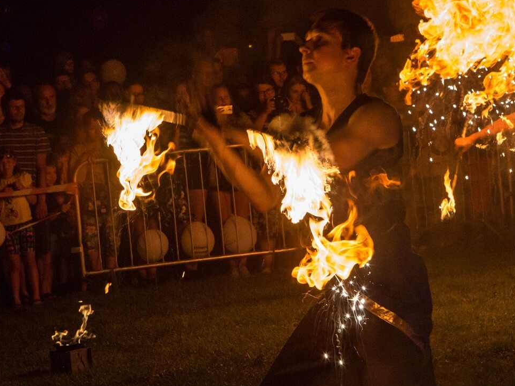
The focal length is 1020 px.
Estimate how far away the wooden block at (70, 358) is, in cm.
713.7
